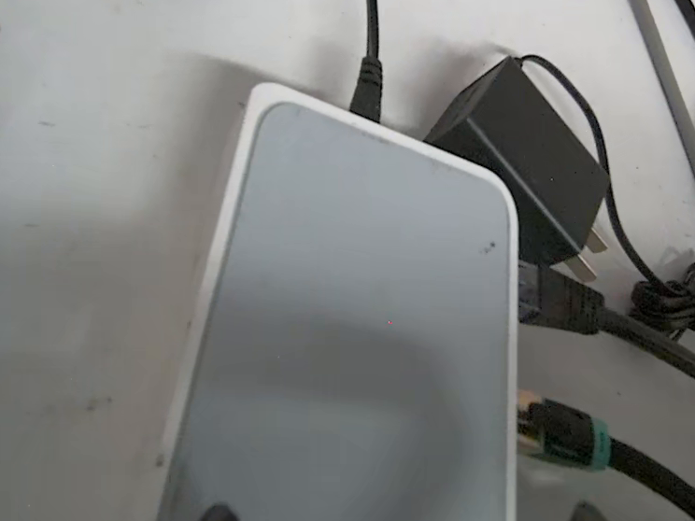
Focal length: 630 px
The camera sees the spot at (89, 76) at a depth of 14 centimetres.
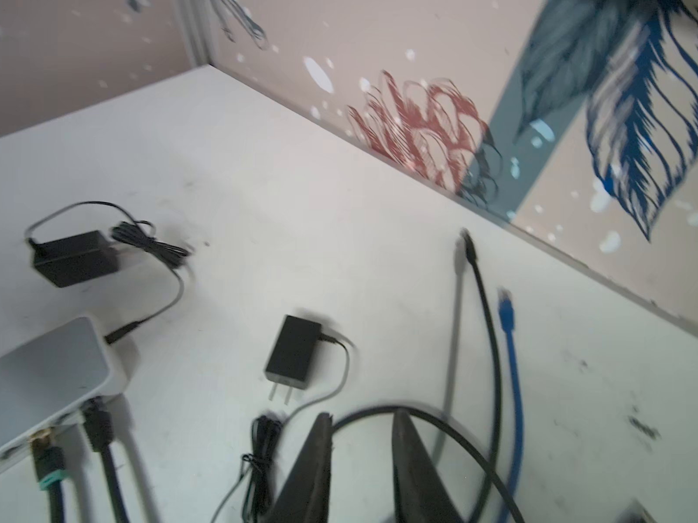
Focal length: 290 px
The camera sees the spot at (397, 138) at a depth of 46 centimetres.
